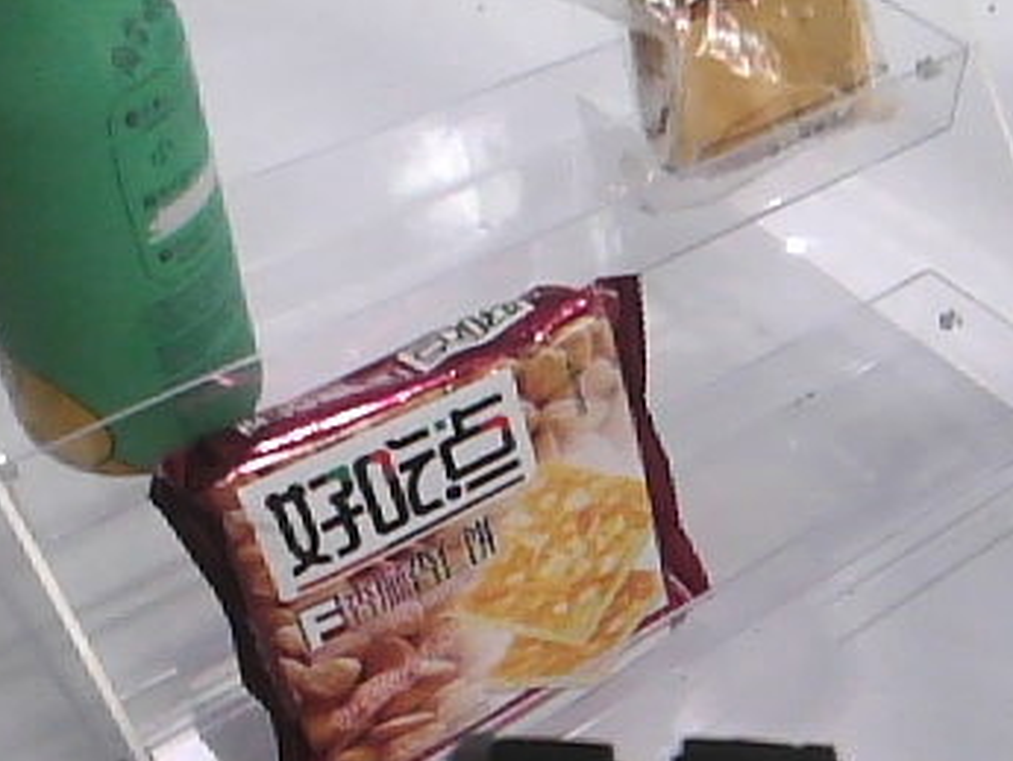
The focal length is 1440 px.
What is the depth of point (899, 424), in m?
0.56
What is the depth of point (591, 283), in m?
0.41
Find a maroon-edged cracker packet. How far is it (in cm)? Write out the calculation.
Position in the image: (433, 539)
Edge pixels: (236, 642), (660, 447)
Apparent size = √((660 − 236)² + (642 − 447)²) = 467 px
True size ≈ 13.5 cm
Depth = focal length × true size ÷ apparent size = 1440 × 13.5 ÷ 467 = 41.6 cm
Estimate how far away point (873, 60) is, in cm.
48.1
